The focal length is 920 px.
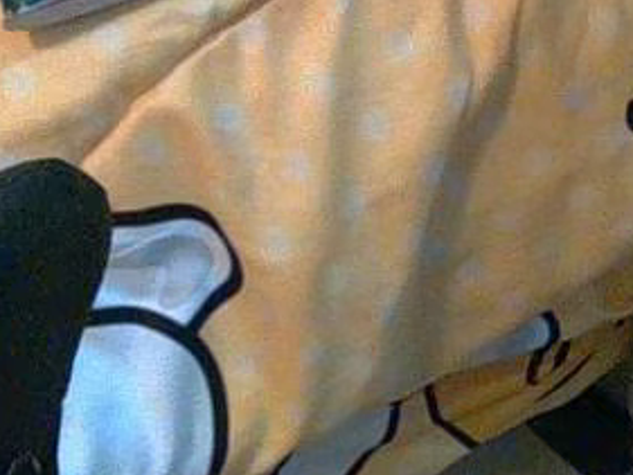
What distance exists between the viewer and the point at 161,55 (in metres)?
0.271

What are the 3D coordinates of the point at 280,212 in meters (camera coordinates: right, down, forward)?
(-0.011, -0.008, 0.292)

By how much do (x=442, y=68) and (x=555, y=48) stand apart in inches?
1.78

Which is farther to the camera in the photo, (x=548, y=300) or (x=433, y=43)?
(x=548, y=300)

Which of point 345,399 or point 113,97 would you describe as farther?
point 345,399

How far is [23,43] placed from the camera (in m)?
0.265

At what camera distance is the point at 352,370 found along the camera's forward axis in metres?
0.334

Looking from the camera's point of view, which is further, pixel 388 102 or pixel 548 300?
pixel 548 300

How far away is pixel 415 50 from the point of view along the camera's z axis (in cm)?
28.8

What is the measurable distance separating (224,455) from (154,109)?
0.444ft

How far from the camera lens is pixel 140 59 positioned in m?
0.270

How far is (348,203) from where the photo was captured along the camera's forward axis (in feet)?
0.968

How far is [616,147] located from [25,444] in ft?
0.950

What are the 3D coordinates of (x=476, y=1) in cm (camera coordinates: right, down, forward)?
(5.2, -7.7, 29.6)

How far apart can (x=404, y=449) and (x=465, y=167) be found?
275 millimetres

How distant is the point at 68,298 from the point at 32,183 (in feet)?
0.039

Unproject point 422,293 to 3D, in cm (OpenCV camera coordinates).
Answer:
(3.9, 2.0, 34.4)

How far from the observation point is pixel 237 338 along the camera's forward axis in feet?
1.048

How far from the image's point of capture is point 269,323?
31.3cm

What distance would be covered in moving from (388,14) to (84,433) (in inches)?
6.44

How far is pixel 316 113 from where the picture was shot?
282 millimetres
